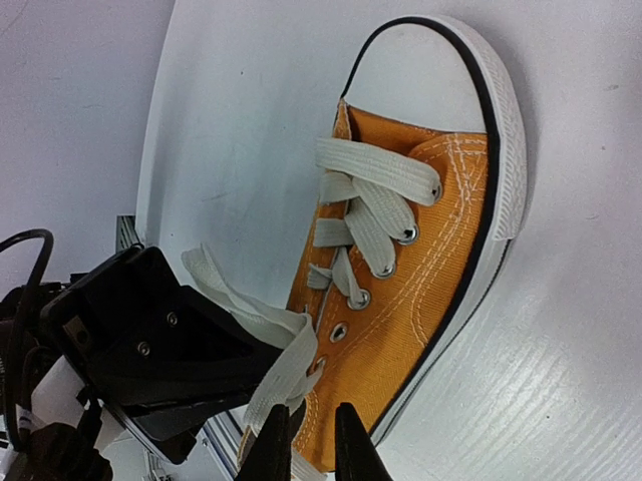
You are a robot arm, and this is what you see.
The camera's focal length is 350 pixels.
Point [551, 47] has a depth from the camera of 10cm.
Taking depth into account, point [540, 233] and point [345, 127] are 9cm apart.
Between point [540, 233] and point [226, 356], the one closer to the camera is point [540, 233].
Point [345, 127] has a depth from the camera of 13cm.
Point [431, 271] and point [551, 47] are 11cm apart.
